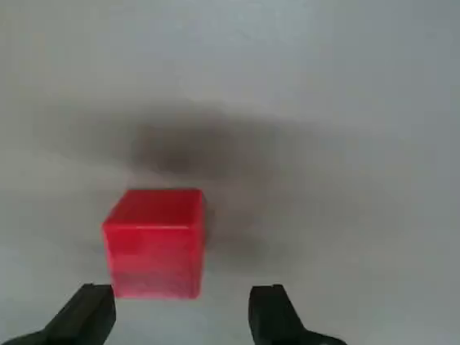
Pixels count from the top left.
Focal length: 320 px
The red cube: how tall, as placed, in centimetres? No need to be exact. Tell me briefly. It stands 5 centimetres high.
